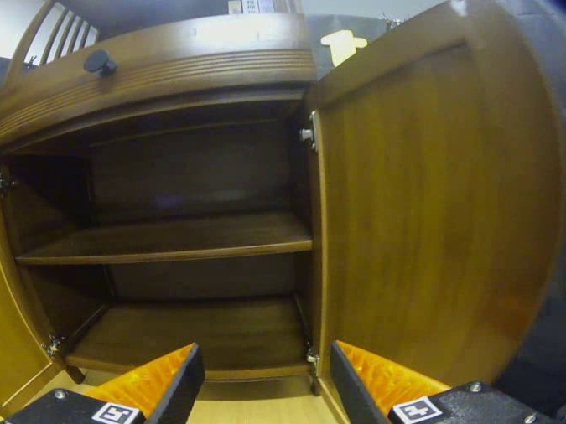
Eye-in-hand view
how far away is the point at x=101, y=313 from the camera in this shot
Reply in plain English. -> The camera is separated from the point at x=101, y=313 by 36.0 cm.
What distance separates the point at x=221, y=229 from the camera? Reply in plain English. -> The depth at the point at x=221, y=229 is 30.5 cm.
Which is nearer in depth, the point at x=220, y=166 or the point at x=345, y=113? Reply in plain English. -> Depth-wise, of the point at x=220, y=166 and the point at x=345, y=113, the nearer is the point at x=345, y=113.
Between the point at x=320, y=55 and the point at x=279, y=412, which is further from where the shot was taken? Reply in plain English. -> Depth comparison of the point at x=279, y=412 and the point at x=320, y=55: the farther is the point at x=320, y=55.
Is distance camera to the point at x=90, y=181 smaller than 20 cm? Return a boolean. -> false
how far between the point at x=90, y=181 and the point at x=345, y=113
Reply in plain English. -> distance from the point at x=90, y=181 to the point at x=345, y=113 is roughly 44.9 cm
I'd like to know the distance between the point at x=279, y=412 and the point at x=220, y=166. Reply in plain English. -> The point at x=279, y=412 and the point at x=220, y=166 are 42.5 cm apart.
